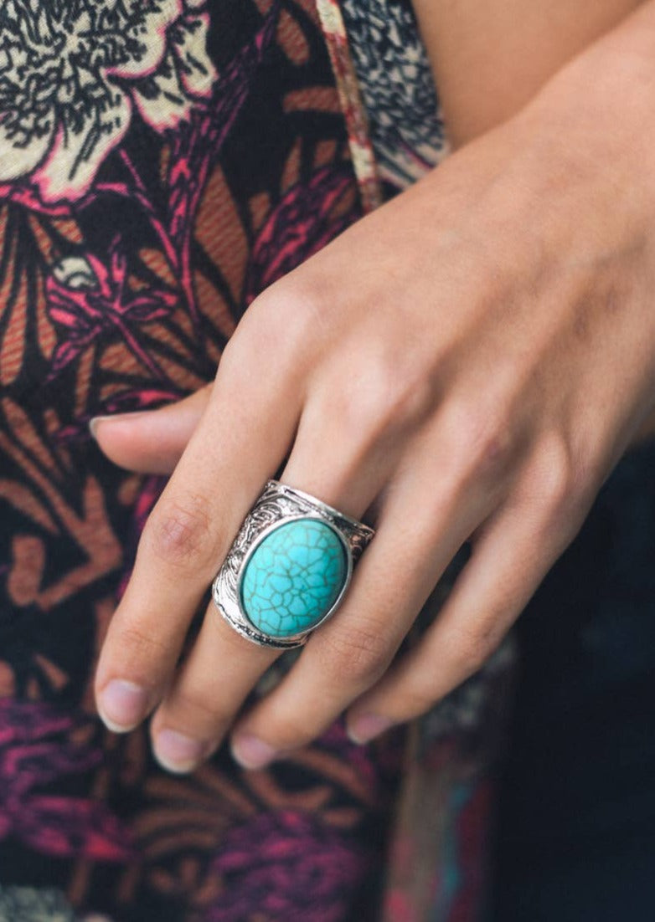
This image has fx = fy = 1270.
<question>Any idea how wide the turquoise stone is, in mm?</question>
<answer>about 18 millimeters</answer>
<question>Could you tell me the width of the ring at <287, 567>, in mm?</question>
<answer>about 23 millimeters</answer>
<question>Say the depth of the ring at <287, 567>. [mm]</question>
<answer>about 239 millimeters</answer>
